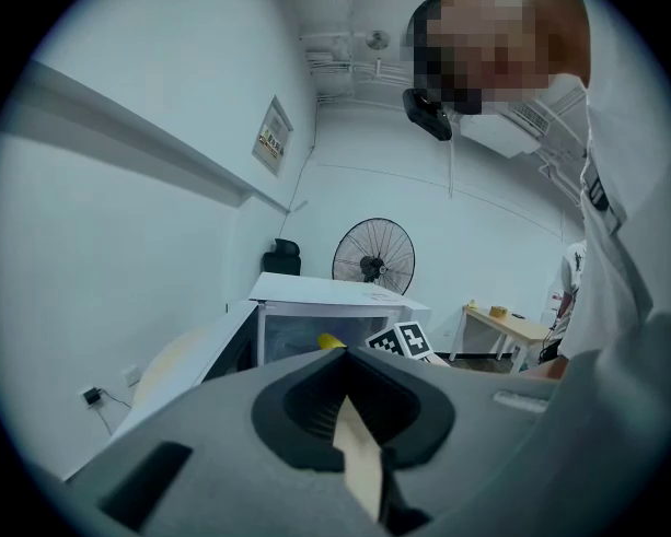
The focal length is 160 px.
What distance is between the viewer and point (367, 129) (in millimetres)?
1634

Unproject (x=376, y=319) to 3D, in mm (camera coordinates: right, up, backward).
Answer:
(108, -138, -422)

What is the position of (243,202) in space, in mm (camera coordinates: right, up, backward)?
(-699, 498, -1121)

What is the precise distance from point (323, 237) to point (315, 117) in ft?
5.14

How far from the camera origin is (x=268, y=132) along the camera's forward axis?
1.04 m

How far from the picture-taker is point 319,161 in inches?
68.57

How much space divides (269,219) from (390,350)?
150.1 centimetres

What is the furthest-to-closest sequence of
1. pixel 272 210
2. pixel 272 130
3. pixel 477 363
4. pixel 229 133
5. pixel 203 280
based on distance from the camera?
pixel 477 363 > pixel 272 210 > pixel 272 130 > pixel 203 280 > pixel 229 133

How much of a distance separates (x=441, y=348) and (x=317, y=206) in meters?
2.32

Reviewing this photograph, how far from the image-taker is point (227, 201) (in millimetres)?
1004

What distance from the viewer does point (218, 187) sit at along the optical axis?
2.921 ft

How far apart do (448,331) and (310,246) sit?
1.98 meters

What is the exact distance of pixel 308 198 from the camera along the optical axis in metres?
1.78

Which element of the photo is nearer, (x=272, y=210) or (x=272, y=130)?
(x=272, y=130)

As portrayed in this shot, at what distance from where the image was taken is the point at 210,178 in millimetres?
807

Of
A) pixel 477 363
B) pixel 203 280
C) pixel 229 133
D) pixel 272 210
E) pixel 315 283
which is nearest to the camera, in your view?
pixel 315 283

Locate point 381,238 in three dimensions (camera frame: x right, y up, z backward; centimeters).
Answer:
(36.7, 23.8, -128.1)

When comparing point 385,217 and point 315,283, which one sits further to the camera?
point 385,217

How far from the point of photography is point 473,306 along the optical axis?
65.20 inches

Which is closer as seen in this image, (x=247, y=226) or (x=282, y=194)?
(x=247, y=226)

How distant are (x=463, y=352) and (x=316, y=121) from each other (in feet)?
11.74

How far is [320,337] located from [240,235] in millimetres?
1094

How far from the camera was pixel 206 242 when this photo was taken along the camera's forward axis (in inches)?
35.73
